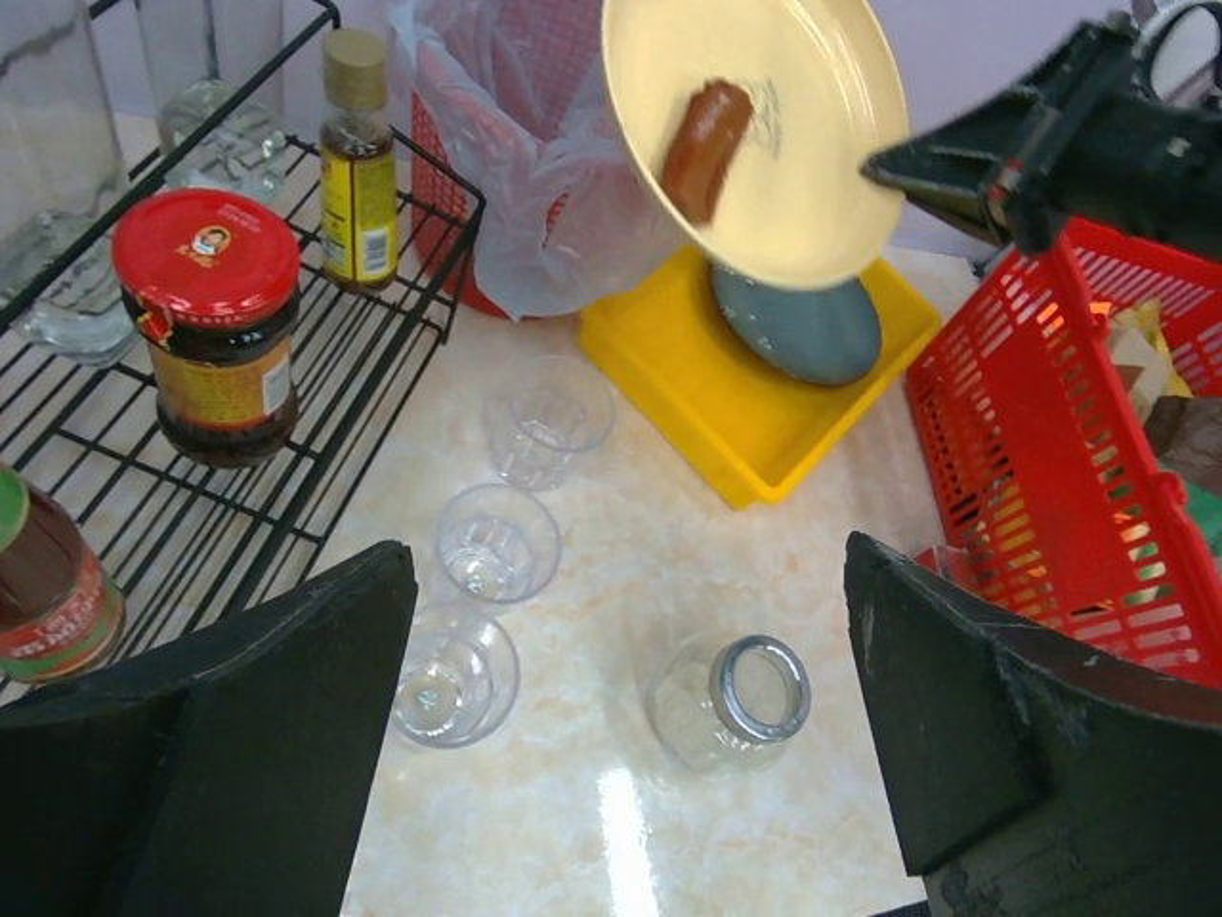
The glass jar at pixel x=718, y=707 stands 107 mm high.
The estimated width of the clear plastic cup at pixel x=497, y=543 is 95 mm.
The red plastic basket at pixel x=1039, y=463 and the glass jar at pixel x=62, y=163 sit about 691 mm from each other.
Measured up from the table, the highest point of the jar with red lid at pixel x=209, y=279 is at 278 mm.
